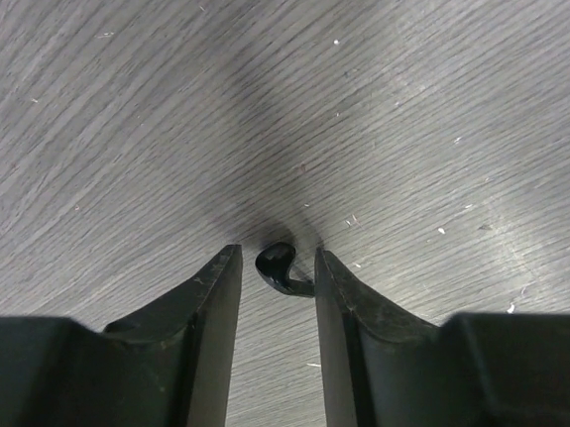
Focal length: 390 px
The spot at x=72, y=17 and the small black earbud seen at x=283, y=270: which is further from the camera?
The small black earbud seen at x=283, y=270
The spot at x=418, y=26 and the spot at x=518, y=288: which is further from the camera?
The spot at x=518, y=288
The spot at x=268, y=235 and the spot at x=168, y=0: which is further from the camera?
The spot at x=268, y=235
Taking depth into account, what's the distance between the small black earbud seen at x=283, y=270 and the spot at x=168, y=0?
Roughly 3.8 inches
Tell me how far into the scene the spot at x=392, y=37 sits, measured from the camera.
Roughly 4.1 inches
